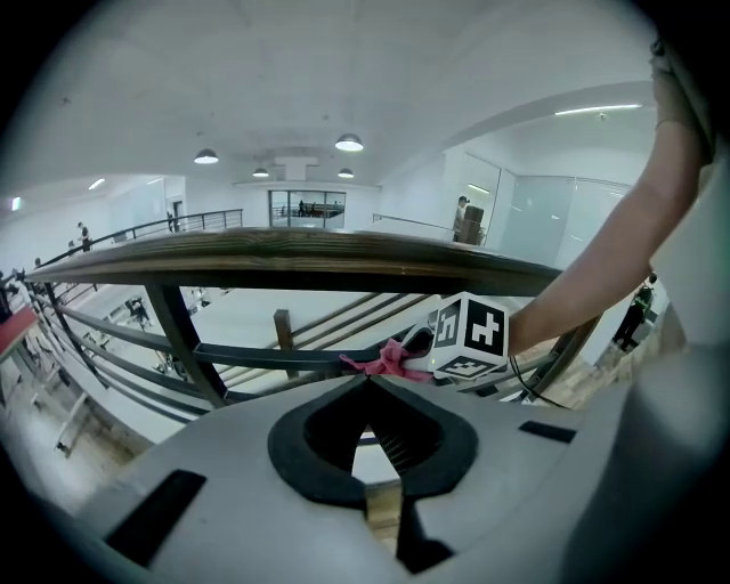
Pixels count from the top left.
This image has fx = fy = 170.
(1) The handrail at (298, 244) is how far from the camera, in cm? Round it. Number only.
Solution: 20
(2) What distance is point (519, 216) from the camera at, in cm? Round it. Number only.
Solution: 266
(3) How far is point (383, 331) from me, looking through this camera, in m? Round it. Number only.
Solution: 2.27
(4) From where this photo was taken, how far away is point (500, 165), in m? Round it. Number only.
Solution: 2.41
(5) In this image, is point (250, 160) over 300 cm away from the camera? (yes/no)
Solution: yes
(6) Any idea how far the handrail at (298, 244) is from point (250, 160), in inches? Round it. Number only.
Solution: 333
